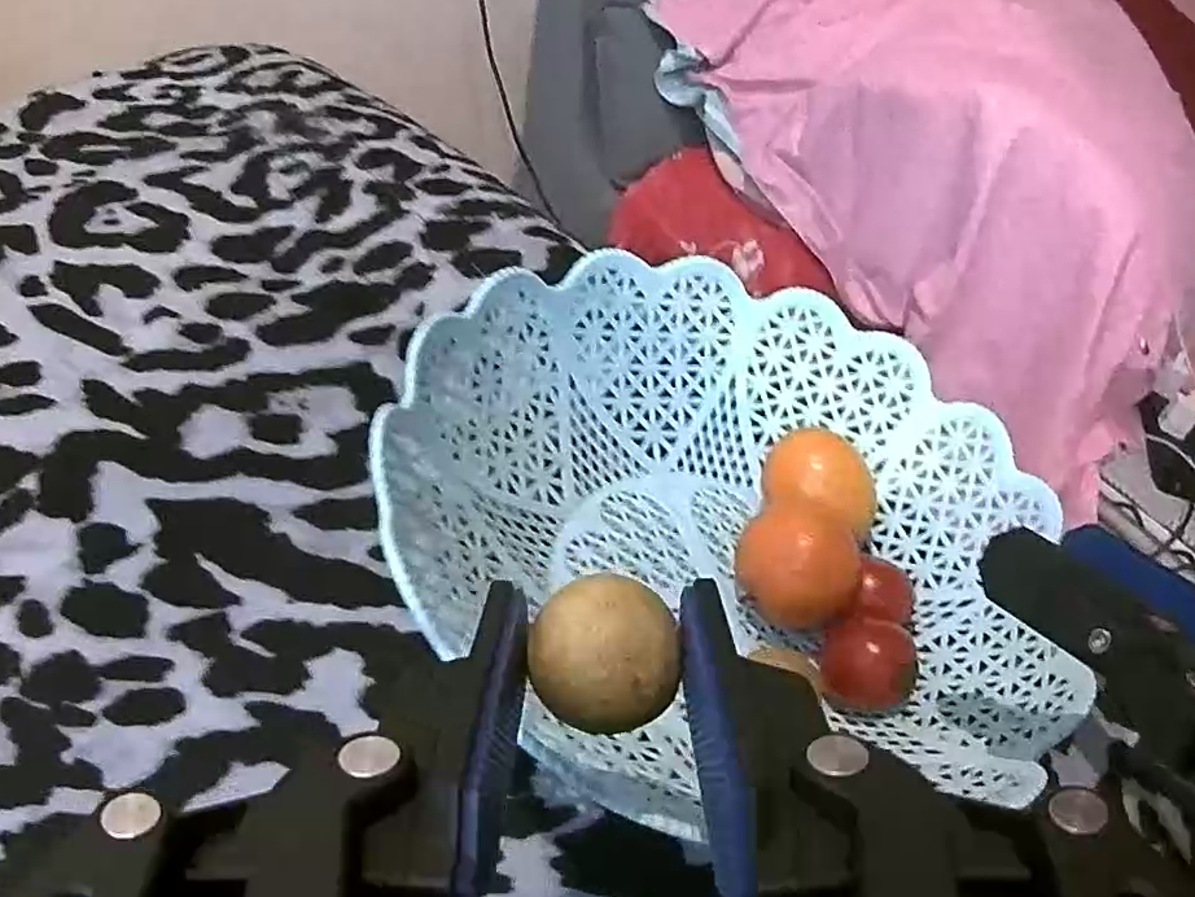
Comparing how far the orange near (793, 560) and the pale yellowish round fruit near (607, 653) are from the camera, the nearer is the pale yellowish round fruit.
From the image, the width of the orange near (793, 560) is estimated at 3.5 cm.
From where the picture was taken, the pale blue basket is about 28.1 cm away.
